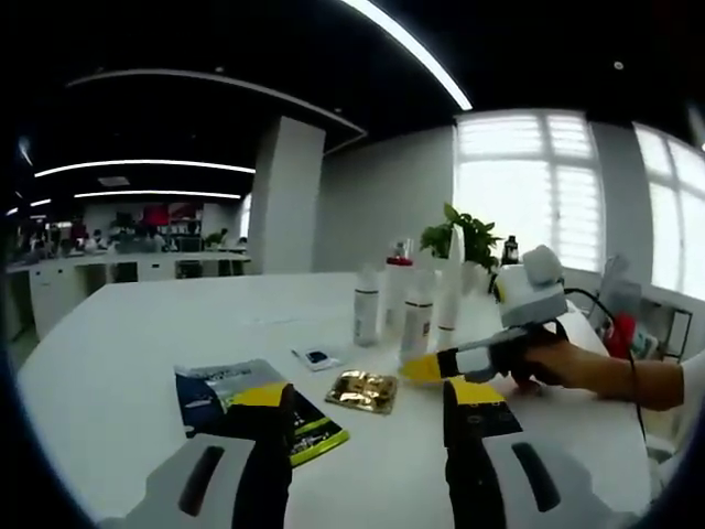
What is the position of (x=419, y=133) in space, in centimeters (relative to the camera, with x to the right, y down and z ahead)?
(69.5, -181.9, 249.1)

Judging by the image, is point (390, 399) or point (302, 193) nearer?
point (390, 399)

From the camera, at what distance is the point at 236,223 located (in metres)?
4.613

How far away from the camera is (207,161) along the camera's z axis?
3270 mm

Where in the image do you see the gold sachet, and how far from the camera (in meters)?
(362, 390), 0.223 meters

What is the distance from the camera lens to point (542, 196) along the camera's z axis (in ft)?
5.405

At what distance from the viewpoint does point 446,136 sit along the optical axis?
2.244 m

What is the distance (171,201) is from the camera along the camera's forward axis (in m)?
3.589

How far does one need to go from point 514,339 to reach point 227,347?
0.344m

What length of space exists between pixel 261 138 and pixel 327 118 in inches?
39.17

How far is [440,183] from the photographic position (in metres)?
2.369

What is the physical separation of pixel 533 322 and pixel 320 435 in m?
0.210

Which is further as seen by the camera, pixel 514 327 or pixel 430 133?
pixel 430 133

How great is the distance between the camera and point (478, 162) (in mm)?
2052

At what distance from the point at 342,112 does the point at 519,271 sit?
305.3cm

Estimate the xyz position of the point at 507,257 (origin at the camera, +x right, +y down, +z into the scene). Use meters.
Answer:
(0.536, -0.077, 0.756)

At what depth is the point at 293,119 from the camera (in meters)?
2.364

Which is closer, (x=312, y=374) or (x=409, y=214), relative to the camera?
(x=312, y=374)
